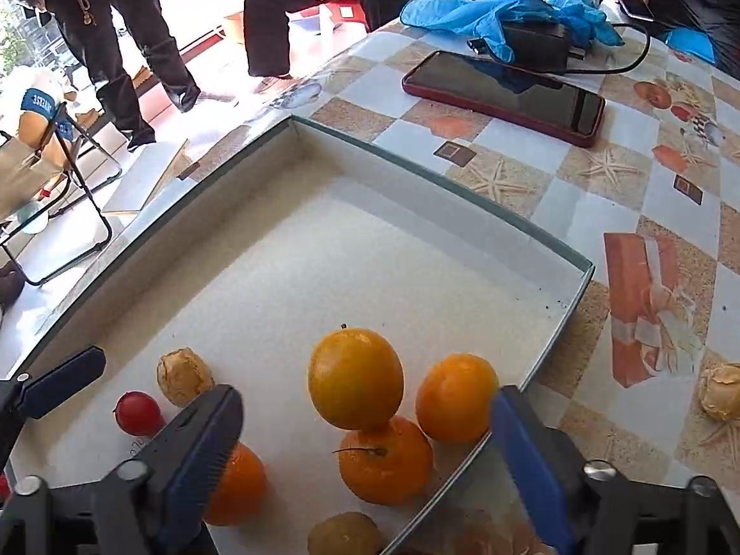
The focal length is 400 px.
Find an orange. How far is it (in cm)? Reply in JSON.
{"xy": [356, 378], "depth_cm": 12.2}
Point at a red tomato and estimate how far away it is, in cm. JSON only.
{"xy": [139, 415], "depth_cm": 16.1}
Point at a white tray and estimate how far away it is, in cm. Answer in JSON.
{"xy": [313, 233], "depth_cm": 22.8}
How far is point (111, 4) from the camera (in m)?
0.849
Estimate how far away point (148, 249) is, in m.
0.213
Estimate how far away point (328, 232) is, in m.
0.226
